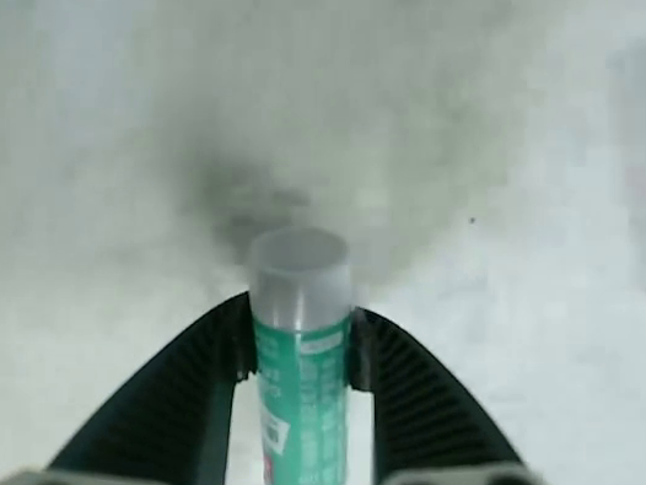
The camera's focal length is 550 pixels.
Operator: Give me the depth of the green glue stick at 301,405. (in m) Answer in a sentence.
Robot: Measured from the camera, the green glue stick at 301,405 is 0.123 meters away.
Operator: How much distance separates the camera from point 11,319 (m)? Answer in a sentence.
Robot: The distance between the lens and point 11,319 is 0.146 meters.
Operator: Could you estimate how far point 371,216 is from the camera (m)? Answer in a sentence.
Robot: As far as I can tell, point 371,216 is 0.136 meters from the camera.
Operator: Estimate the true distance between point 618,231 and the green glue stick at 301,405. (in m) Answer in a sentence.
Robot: Between point 618,231 and the green glue stick at 301,405, the distance is 0.089 meters.
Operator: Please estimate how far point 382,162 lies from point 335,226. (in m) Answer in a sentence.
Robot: Going straight from point 382,162 to point 335,226 covers 0.019 meters.
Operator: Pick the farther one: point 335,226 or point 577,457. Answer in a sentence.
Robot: Of point 335,226 and point 577,457, the one farther from the camera is point 577,457.
